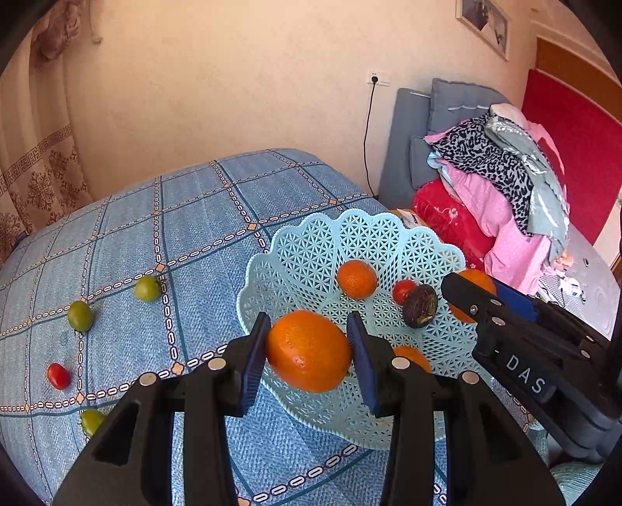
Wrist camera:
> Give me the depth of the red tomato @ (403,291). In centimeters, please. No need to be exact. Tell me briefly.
The distance from the camera to the red tomato @ (403,291) is 21 cm.
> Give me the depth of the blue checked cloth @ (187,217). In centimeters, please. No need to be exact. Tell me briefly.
The distance from the camera to the blue checked cloth @ (187,217) is 31 cm.
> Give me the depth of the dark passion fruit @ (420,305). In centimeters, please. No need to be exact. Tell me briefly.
The distance from the camera to the dark passion fruit @ (420,305) is 19 cm.
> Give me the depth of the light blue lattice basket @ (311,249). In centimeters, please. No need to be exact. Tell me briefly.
The distance from the camera to the light blue lattice basket @ (311,249) is 23 cm.
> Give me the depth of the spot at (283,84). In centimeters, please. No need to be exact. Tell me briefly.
The distance from the camera to the spot at (283,84) is 90 cm.
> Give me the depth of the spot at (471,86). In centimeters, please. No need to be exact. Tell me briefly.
The distance from the camera to the spot at (471,86) is 103 cm.
